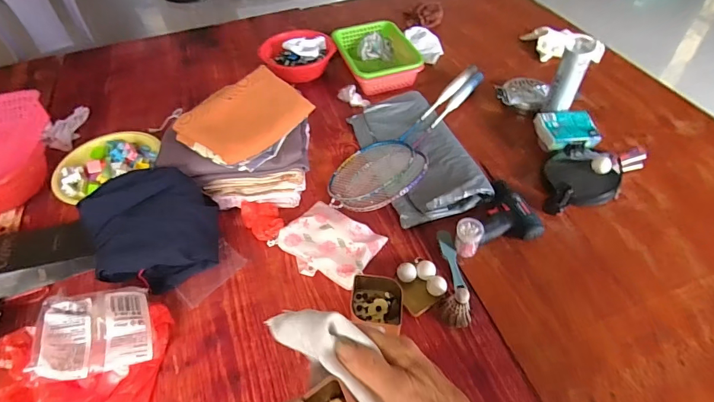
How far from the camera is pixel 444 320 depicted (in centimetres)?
78.4

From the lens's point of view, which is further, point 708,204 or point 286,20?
point 286,20

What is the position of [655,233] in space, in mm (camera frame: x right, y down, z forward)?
(652, 72, 879)

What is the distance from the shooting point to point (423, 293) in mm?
815

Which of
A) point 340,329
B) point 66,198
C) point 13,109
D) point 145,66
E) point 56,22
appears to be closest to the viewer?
point 340,329

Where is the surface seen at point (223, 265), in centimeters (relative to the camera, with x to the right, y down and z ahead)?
(-29.0, 13.9, 87.3)

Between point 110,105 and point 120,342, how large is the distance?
2.969 feet

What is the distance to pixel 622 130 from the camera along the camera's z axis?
117.5 cm

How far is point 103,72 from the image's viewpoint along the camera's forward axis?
141.1cm

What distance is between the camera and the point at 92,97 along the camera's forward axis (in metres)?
1.317

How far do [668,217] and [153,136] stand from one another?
4.333 feet

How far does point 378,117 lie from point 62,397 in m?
0.909

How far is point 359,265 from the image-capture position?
829 millimetres

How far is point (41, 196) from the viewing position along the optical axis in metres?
1.019

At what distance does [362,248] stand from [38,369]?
0.573 meters

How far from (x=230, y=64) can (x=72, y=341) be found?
3.329 feet

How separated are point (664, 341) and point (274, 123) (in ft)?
2.877

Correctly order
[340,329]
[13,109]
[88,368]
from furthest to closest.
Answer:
1. [13,109]
2. [88,368]
3. [340,329]

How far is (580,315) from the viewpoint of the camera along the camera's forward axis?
2.569 ft

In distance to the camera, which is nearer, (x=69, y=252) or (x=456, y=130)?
(x=69, y=252)

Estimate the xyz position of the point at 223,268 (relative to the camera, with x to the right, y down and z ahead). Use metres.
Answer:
(-0.288, 0.145, 0.868)

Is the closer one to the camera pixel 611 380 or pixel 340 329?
pixel 340 329

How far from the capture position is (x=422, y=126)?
108.2 cm
